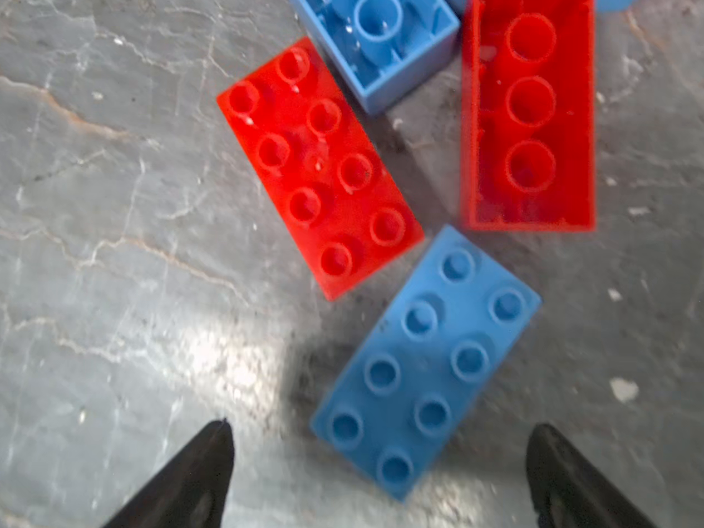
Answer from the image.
Which of the studs-up red brick at 318,171 or the studs-up blue brick at 423,360 has the larger y coordinate if y increases downward in the image?
Answer: The studs-up blue brick.
For a loop over y counting down from height-1 in top-left-origin pixel coordinates, which is reached first, the studs-up blue brick at 423,360 or the studs-up red brick at 318,171?
Answer: The studs-up blue brick.
